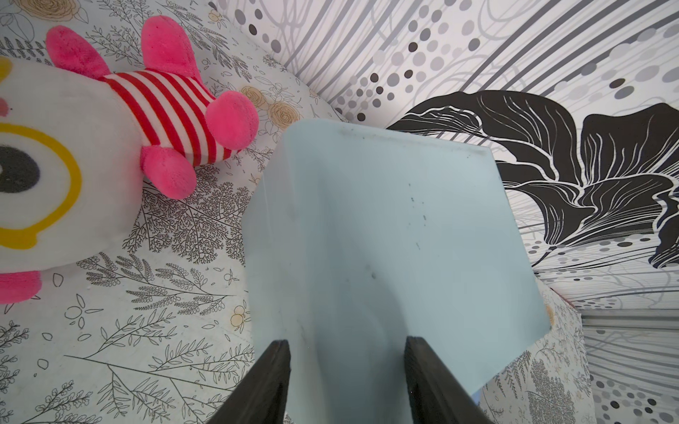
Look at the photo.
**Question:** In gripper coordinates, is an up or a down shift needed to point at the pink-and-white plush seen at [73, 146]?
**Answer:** up

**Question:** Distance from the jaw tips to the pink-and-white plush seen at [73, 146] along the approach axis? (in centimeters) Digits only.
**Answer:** 7.2

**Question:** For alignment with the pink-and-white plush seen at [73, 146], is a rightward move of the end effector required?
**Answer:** nope

